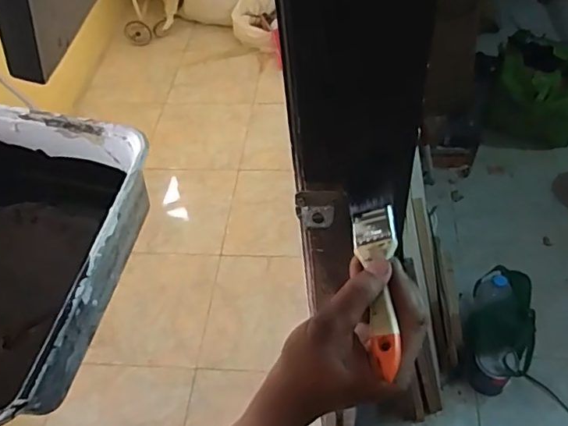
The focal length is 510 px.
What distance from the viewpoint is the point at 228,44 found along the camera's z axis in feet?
7.956

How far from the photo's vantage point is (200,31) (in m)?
2.506

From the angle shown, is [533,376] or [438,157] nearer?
[533,376]

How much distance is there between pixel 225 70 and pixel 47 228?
6.662 ft

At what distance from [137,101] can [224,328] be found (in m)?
1.170

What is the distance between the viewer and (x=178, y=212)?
1888 mm

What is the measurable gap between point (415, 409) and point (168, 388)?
694mm

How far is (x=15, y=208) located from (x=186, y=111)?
182.8 cm

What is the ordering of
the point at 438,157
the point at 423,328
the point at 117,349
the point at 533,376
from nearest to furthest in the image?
the point at 423,328
the point at 533,376
the point at 117,349
the point at 438,157

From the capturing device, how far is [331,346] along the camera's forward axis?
1.192ft

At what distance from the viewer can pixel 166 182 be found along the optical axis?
193.8cm

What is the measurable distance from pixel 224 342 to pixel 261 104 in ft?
3.464

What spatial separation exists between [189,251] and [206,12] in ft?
4.401

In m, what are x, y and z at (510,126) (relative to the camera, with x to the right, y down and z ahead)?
(0.836, -0.318, 1.852)

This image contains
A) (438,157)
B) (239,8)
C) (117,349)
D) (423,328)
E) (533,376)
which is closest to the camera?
(423,328)

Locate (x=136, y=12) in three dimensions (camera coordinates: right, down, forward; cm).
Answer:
(-73.7, -99.9, 258.2)

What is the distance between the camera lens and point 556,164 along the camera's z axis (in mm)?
1860

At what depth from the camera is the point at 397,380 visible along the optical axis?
34.6 centimetres

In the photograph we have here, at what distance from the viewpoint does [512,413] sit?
4.368ft

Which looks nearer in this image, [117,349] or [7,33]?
[7,33]

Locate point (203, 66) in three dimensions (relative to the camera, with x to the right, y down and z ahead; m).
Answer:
(-0.364, -0.662, 2.327)

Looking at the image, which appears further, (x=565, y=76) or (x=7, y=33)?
(x=565, y=76)

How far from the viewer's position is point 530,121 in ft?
5.904
